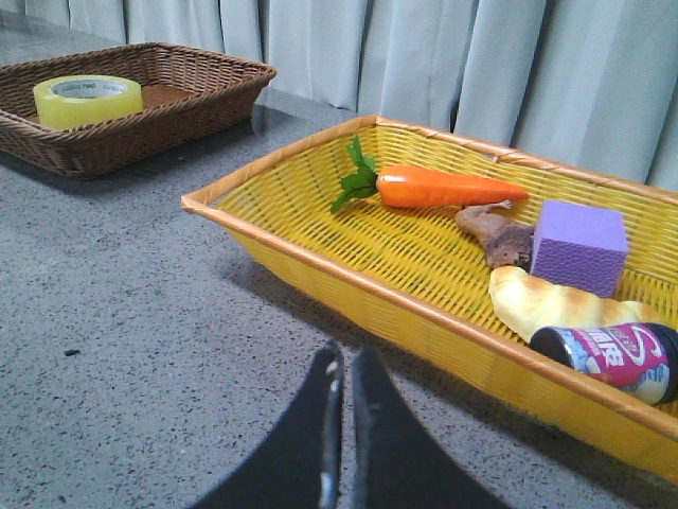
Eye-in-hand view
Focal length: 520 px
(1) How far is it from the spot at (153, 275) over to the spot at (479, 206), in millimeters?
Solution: 290 millimeters
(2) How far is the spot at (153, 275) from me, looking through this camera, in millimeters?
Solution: 408 millimeters
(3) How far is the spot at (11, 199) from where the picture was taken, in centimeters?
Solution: 48.7 centimeters
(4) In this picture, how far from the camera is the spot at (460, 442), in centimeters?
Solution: 30.1 centimeters
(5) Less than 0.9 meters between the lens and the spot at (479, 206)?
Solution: yes
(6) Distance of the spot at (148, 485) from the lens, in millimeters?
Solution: 263 millimeters
